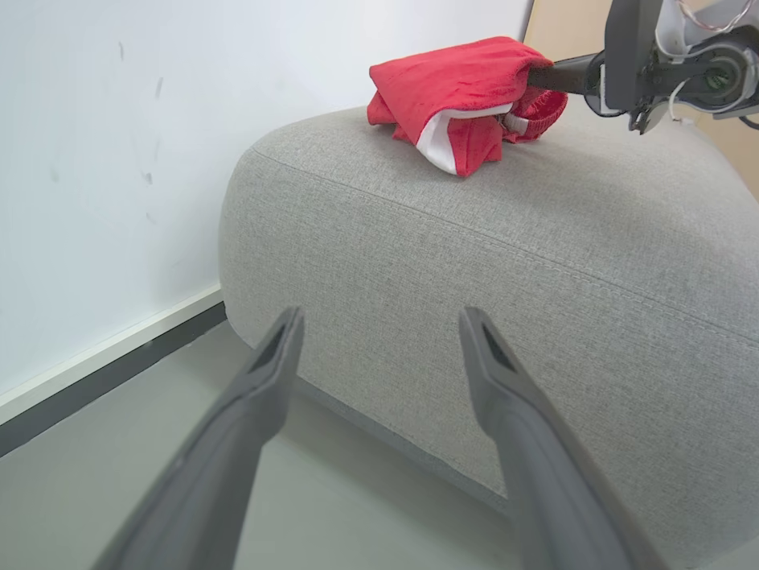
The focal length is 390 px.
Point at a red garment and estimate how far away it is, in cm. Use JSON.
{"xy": [454, 95], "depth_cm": 28.4}
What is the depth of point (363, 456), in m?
0.471
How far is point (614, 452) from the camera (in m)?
0.271
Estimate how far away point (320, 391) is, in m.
0.420
